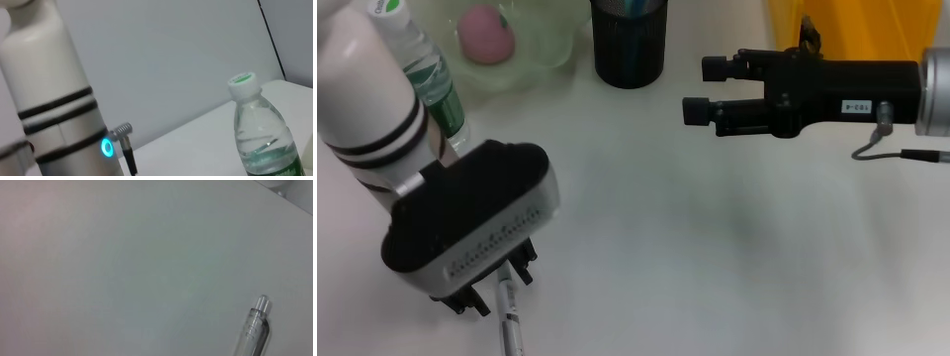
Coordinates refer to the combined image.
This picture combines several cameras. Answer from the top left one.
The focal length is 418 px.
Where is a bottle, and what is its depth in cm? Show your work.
Location: (269, 163)
Edges: (241, 158), (293, 139)
Size in pixels = sqrt((293 - 241)^2 + (158 - 139)^2) = 55 px
Actual size: about 5.7 cm
Distance = focal length * actual size / size in pixels = 418 * 5.7 / 55 = 43.3 cm
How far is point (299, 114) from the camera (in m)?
0.71
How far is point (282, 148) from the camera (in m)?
0.43
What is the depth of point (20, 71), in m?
0.34
